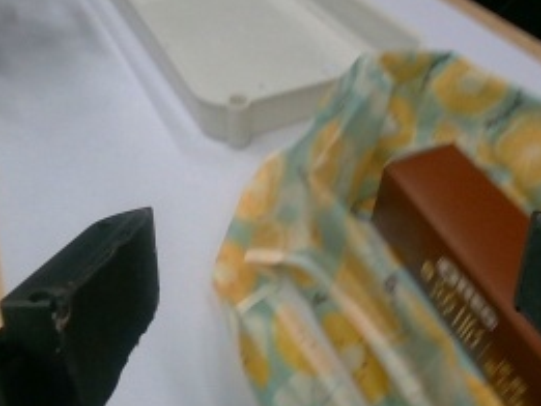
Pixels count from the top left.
| the cloth near [340, 307] vs the spot at [34, 392] nearer | The spot at [34, 392] |
| measured distance the spot at [247, 359] to the cloth near [340, 307] | 52 mm |
| lens-to-box near [463, 276] distance | 208 mm |
